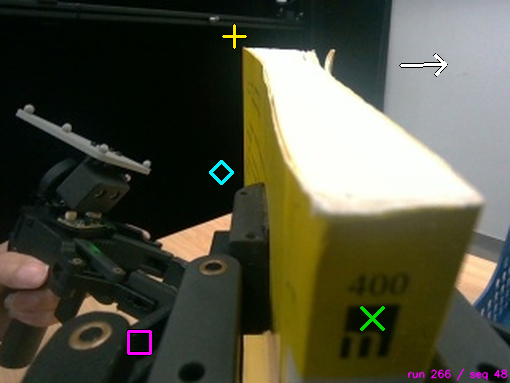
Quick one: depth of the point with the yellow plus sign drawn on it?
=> About 4.6 ft
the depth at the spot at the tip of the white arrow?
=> About 5.5 ft
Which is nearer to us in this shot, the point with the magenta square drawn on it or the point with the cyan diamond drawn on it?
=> The point with the magenta square drawn on it
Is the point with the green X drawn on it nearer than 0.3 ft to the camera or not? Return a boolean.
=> True
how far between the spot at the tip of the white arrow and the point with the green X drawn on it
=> About 6.5 ft
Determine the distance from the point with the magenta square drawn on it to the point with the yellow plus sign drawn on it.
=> About 4.8 ft
